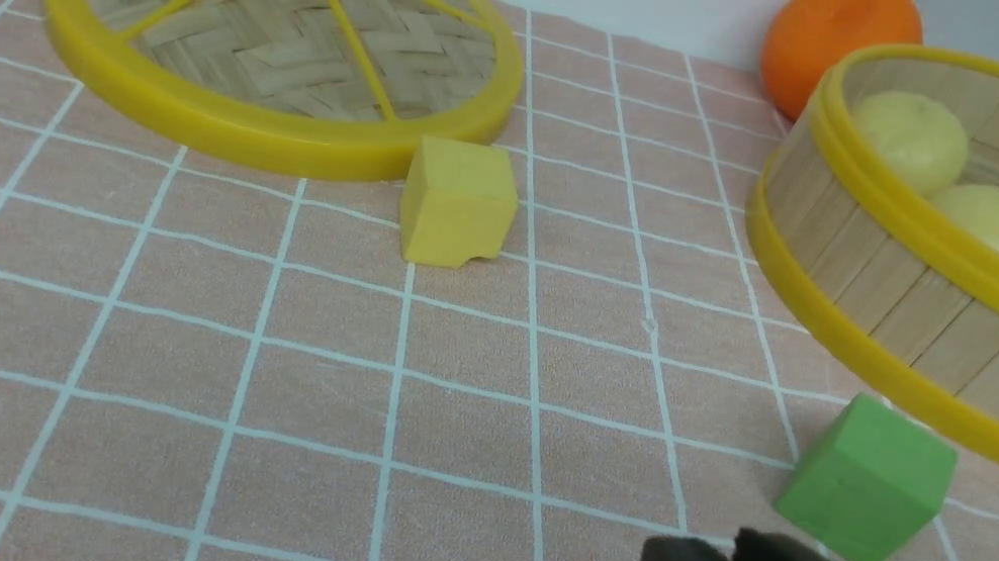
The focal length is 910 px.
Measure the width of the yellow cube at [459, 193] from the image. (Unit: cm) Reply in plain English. Approximately 4.2 cm.
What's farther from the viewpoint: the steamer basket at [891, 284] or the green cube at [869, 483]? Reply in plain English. Farther: the steamer basket
